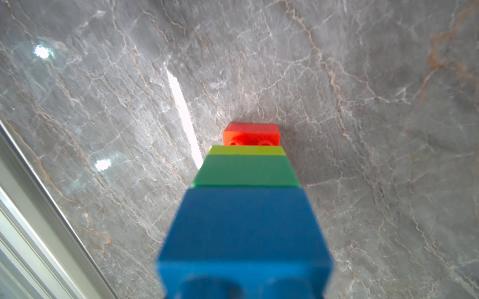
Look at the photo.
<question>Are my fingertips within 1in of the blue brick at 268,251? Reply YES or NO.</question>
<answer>NO</answer>
